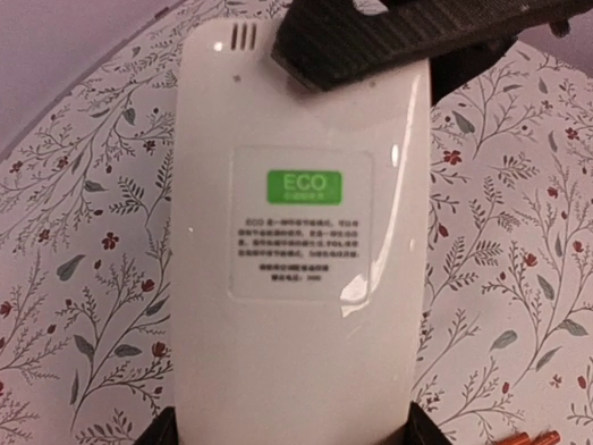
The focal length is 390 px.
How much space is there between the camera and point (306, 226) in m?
0.076

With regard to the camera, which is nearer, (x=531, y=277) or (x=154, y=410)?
(x=154, y=410)

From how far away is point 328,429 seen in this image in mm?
77

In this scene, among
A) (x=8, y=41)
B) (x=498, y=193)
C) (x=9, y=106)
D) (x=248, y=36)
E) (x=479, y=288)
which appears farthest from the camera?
(x=9, y=106)

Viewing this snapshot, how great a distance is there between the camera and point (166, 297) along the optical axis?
28.2 cm

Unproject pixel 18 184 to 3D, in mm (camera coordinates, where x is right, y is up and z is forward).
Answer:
(-311, 44, 356)

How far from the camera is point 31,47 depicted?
37.8 cm

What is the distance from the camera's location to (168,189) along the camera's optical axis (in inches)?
13.14

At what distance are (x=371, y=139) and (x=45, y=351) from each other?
0.315 m

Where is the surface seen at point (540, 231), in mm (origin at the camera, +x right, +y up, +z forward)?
(210, -7, 289)

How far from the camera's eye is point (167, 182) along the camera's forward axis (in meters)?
0.337

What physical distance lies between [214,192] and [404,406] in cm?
6.2

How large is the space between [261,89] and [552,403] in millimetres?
290

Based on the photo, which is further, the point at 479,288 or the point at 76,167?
the point at 76,167

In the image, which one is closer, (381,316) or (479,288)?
(381,316)

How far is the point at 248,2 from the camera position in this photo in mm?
495

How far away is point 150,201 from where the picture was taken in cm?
32.8

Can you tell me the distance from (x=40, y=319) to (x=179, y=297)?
289mm

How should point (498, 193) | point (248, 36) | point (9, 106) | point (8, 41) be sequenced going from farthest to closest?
point (9, 106)
point (8, 41)
point (498, 193)
point (248, 36)

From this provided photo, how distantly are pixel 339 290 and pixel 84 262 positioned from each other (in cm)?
29.7

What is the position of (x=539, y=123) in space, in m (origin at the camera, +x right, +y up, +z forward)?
(0.261, 0.107, 0.351)

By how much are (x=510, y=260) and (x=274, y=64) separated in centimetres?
27.7

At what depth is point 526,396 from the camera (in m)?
0.225
